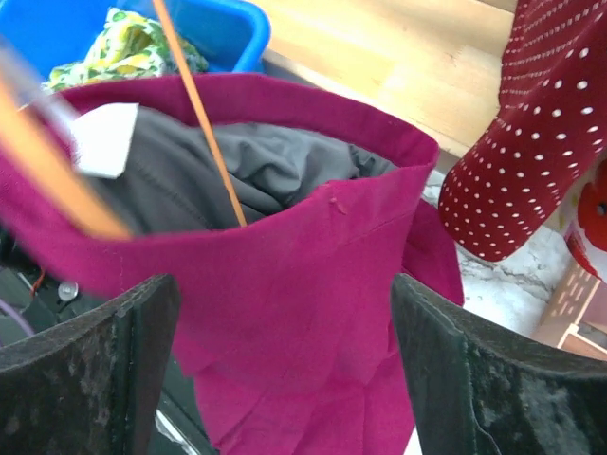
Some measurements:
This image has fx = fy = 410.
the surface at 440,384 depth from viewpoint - 9.9 centimeters.
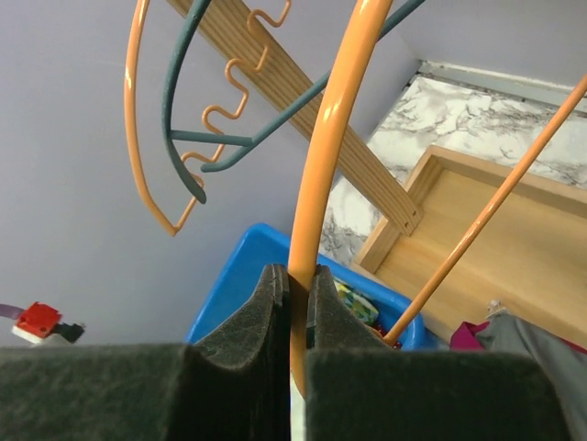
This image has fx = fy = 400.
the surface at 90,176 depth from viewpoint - 62.1 centimeters.
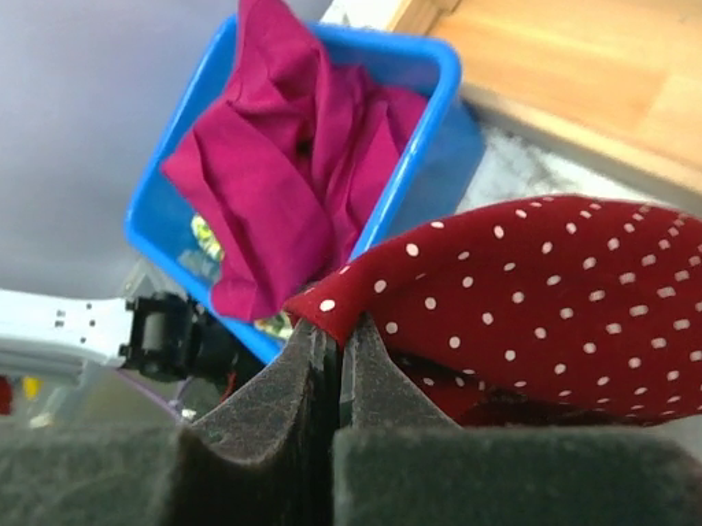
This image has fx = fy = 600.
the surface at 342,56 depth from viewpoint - 60.0 centimeters.
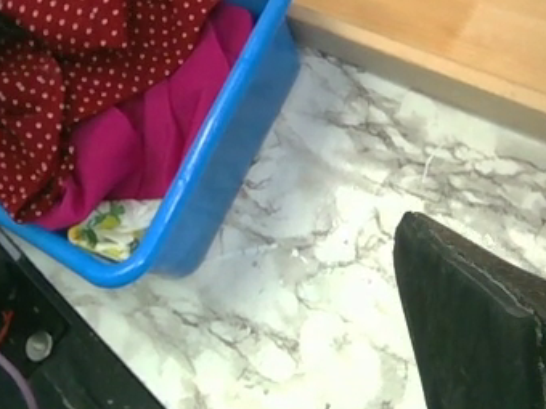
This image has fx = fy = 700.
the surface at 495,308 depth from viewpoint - 9.9 centimeters.
